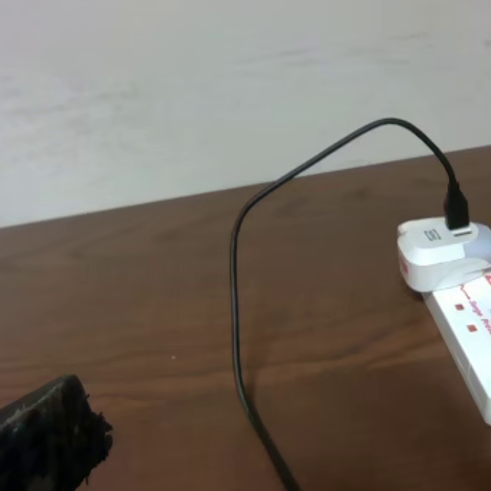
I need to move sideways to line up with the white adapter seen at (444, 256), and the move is 9.1 centimeters right.
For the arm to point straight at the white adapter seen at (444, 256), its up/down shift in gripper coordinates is 7.5 centimeters down.
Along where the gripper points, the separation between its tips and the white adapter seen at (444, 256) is 22.5 centimeters.
